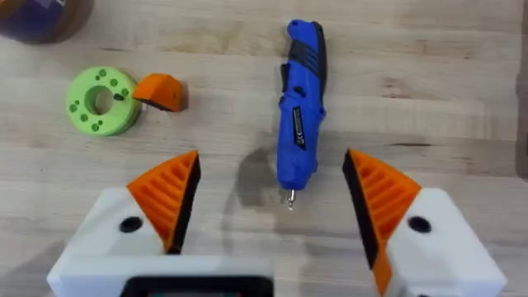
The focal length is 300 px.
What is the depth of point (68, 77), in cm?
40.1
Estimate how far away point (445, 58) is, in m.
0.387
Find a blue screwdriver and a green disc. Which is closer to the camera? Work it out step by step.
Blue screwdriver: at (298, 115), depth ≈ 34.7 cm
Green disc: at (101, 100), depth ≈ 39.5 cm
Depths: 34.7 < 39.5
Closer to the camera: blue screwdriver
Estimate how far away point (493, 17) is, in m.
0.388
